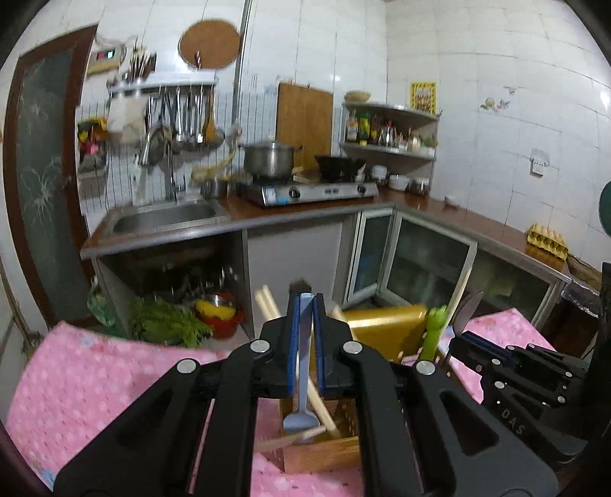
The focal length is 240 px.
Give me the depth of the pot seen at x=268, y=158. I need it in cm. 102.7 cm
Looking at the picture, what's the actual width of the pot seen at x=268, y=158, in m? 0.236 m
